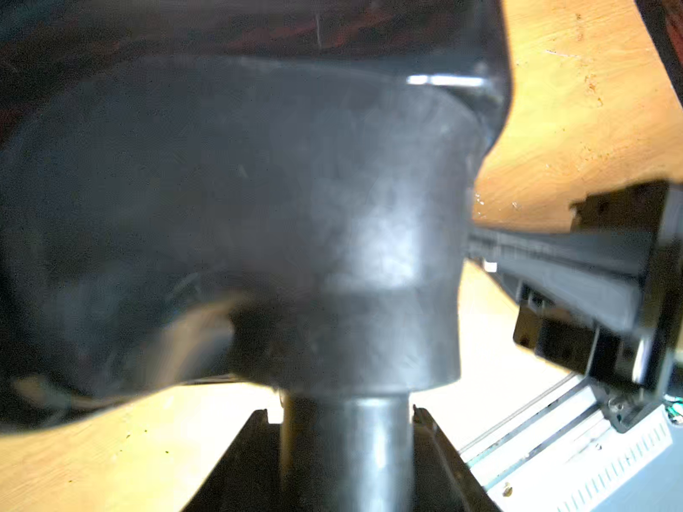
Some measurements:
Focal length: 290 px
closest to lens, the spot at pixel (611, 177) or the spot at pixel (586, 477) - the spot at pixel (586, 477)
depth at the spot at pixel (635, 466) - 38 cm
the spot at pixel (543, 275) distance from viewpoint - 13 cm
the spot at pixel (591, 401) z distance from camera - 38 cm
camera-to-spot at pixel (588, 308) distance - 14 cm
